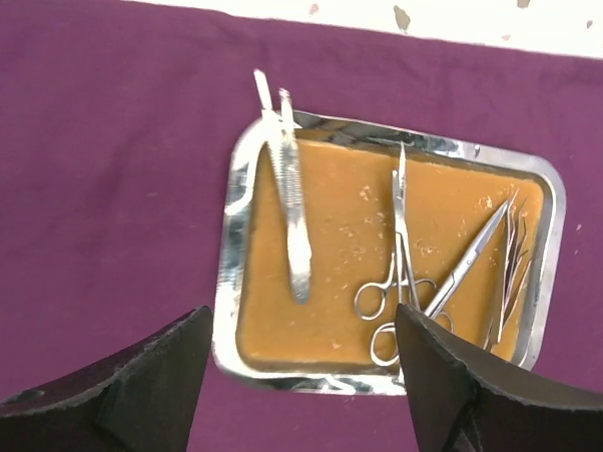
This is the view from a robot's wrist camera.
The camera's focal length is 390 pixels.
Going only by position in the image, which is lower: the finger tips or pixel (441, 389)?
Pixel (441, 389).

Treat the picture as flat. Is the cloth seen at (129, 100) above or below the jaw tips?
Above.

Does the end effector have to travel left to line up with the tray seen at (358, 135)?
Nope.

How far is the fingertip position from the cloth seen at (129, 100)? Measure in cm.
18.0

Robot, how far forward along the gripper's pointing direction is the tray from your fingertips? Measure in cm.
14.8

